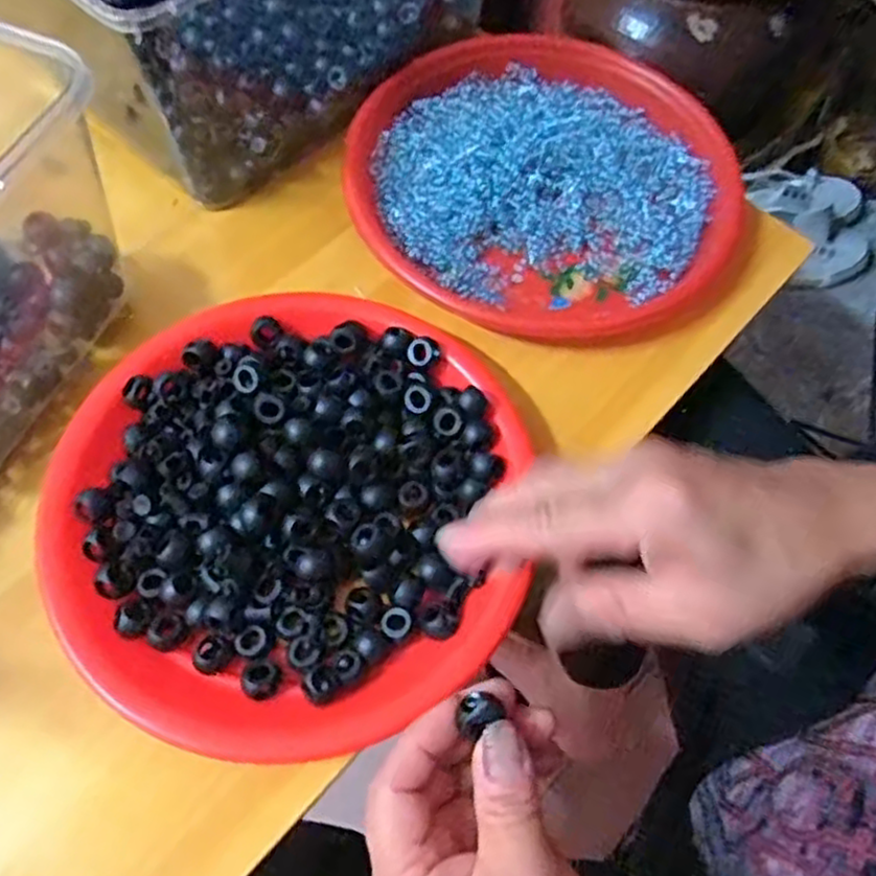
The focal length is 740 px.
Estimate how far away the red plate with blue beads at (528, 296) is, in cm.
46.6
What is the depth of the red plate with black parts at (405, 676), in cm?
36.2
